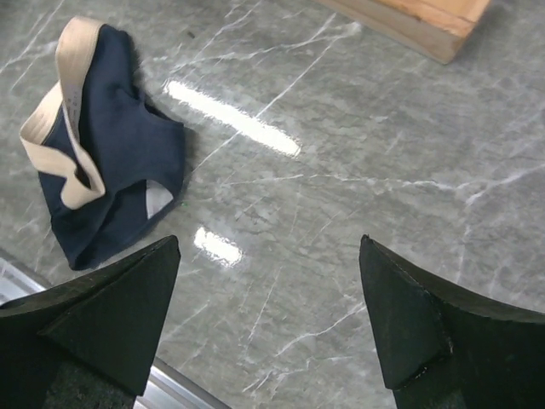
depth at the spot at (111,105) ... 40 centimetres
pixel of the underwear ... (119,162)
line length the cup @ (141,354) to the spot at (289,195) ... No cup in this image
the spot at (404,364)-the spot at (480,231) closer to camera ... The spot at (404,364)
